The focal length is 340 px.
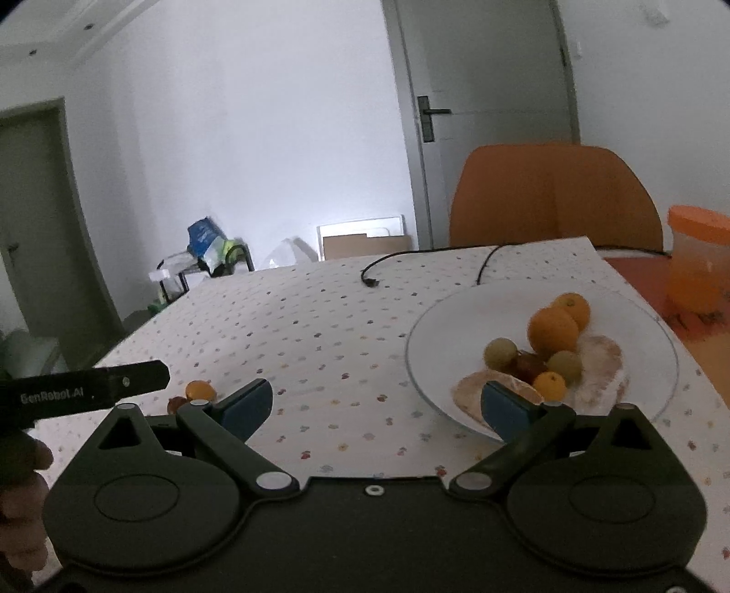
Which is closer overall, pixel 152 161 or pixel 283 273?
pixel 283 273

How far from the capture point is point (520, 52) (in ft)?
3.875

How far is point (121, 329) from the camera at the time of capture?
2.157 meters

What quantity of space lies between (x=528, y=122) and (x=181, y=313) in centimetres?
160.0

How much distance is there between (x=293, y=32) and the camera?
1308 millimetres

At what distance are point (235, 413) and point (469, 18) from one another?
180.5 cm

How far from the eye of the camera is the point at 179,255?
183.3 cm

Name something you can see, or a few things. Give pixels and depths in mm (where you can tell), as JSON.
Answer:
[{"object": "orange-lidded container", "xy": [698, 260]}, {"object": "white plate", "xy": [429, 329], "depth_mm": 264}]

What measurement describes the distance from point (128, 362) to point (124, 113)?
2.324m

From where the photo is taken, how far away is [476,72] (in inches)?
50.25

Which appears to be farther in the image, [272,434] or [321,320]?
[321,320]

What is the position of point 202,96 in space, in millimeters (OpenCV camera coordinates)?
(-1007, -1194, 1514)

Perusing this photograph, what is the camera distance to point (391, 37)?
4.107 feet

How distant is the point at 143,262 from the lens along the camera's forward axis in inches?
81.86

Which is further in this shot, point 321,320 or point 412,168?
point 412,168

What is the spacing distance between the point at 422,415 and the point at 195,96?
2124 millimetres

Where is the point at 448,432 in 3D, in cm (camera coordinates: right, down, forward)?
(4.7, 8.5, 20.8)

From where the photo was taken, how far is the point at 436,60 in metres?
1.283
